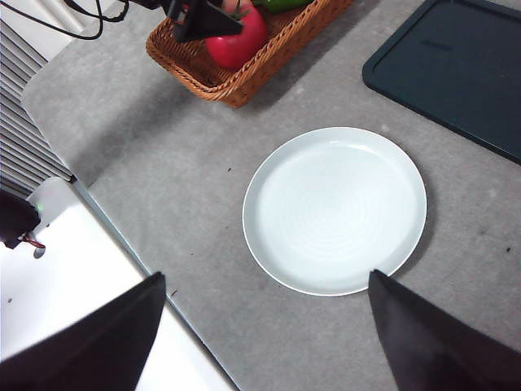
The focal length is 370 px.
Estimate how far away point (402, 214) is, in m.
0.359
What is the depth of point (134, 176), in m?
0.504
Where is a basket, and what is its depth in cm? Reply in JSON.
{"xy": [291, 28], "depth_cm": 43.4}
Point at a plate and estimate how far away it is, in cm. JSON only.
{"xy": [335, 204], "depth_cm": 38.7}
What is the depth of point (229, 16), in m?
0.423
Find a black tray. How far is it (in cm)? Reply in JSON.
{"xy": [449, 64], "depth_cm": 41.2}
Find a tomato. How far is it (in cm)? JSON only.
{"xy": [230, 50], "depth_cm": 47.6}
